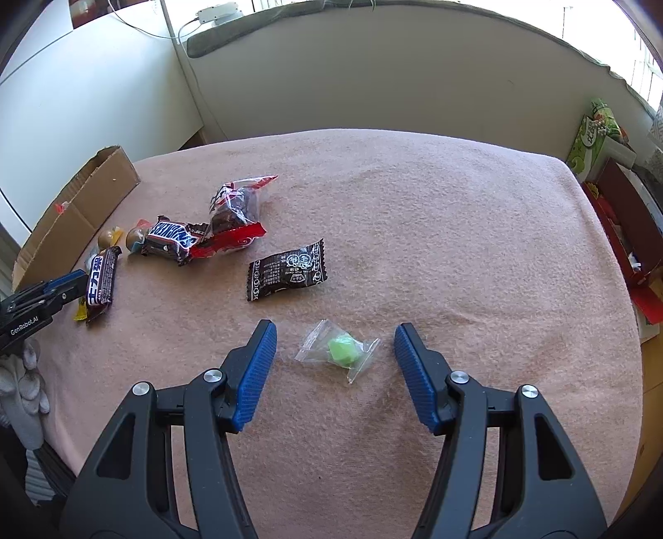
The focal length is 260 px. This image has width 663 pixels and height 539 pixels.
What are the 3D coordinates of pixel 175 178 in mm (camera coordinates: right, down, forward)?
(-190, -101, 253)

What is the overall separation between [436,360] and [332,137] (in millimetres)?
228

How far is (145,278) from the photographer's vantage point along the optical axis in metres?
0.17

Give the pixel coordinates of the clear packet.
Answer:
[338,350]

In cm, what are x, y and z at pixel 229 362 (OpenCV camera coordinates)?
(-3.8, 3.7, 8.4)

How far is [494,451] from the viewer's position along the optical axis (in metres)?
0.08

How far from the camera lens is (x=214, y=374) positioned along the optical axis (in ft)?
0.24

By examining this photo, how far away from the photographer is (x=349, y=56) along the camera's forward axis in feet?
1.51

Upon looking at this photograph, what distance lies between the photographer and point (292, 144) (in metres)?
0.24

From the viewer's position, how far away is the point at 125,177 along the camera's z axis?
0.813 feet

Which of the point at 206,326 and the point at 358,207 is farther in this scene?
the point at 358,207

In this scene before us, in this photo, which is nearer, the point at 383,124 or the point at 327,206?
the point at 327,206

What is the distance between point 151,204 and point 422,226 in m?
0.28

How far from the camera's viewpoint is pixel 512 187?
0.17 meters

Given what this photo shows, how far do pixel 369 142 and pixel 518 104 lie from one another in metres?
0.57

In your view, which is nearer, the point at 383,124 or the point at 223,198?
the point at 223,198

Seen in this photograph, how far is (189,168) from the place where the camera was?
258mm

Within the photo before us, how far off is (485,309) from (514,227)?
7.5cm
